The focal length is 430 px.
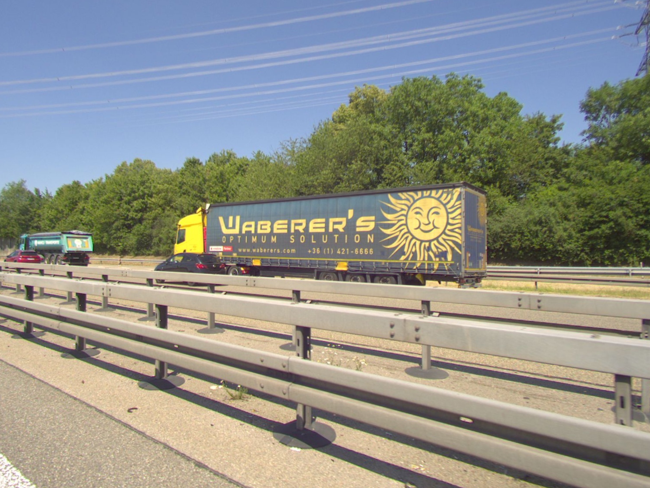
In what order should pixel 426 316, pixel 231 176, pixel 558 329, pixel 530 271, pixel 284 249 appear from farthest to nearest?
pixel 231 176 → pixel 284 249 → pixel 530 271 → pixel 426 316 → pixel 558 329

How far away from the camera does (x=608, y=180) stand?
34.1 m

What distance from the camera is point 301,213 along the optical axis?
62.7ft

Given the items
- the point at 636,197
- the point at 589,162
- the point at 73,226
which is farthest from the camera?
the point at 73,226

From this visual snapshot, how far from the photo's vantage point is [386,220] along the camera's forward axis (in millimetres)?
16747

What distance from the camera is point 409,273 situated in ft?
52.7

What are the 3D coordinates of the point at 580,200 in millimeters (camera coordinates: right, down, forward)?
(19702, -3279, 35558)

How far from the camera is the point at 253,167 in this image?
57.8m

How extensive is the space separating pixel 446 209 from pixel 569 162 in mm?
31344

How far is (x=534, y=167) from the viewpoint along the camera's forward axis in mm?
39364

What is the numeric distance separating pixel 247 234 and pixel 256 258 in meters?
1.29

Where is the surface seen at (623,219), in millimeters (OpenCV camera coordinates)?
(20122, -1647, 31438)

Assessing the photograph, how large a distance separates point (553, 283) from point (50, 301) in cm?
1945

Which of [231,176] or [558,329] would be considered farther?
[231,176]

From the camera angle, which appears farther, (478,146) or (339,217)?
(478,146)

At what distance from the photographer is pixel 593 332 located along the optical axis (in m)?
9.20

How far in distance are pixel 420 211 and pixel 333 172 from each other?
25319mm

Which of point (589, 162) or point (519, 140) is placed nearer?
point (589, 162)

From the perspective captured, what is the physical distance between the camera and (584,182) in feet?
115

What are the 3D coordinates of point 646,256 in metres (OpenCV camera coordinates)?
(21.61, 0.78, 31.48)

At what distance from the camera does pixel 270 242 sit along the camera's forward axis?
65.6 feet

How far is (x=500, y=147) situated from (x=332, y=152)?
47.1ft

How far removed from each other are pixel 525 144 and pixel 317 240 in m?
27.3
